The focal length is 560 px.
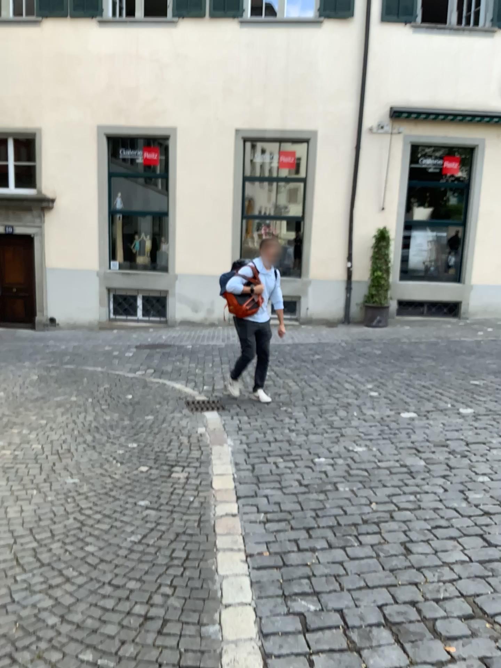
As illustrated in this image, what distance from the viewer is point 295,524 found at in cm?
308

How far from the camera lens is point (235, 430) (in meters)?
4.85

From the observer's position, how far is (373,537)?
2900 mm

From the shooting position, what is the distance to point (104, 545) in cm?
284

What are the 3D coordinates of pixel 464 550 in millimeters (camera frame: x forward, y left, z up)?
(2752, -1046, -1073)

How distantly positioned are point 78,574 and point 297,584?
1.00 m

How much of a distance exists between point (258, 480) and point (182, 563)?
3.72 feet

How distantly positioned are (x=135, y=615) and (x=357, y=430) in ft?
9.45

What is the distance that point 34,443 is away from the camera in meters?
4.34

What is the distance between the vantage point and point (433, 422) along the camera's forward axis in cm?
491

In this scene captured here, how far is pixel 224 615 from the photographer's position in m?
2.27

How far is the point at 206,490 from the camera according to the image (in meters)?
3.58

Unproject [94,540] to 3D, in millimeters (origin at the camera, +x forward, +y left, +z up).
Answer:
(2895, 814, -1075)

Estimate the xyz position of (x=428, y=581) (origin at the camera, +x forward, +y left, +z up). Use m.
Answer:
(2.49, -0.78, -1.11)

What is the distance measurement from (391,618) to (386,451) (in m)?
2.07

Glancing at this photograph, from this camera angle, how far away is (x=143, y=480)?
3.73 meters
